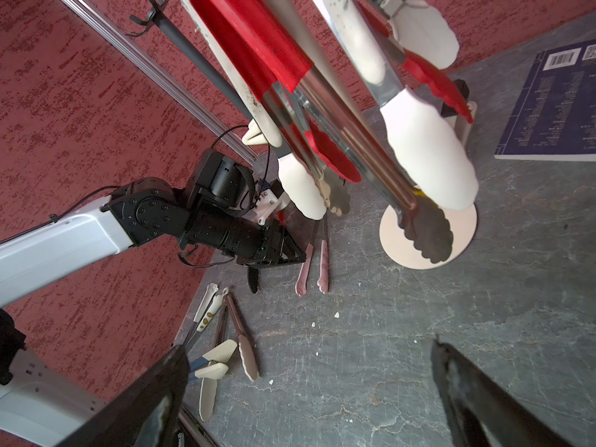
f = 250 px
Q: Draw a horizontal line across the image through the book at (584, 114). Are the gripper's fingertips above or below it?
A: below
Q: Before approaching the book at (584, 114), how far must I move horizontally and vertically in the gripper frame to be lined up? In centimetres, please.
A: 34 to the right, then 6 up
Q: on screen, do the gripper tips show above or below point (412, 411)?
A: above
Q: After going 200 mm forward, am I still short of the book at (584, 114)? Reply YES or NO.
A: YES
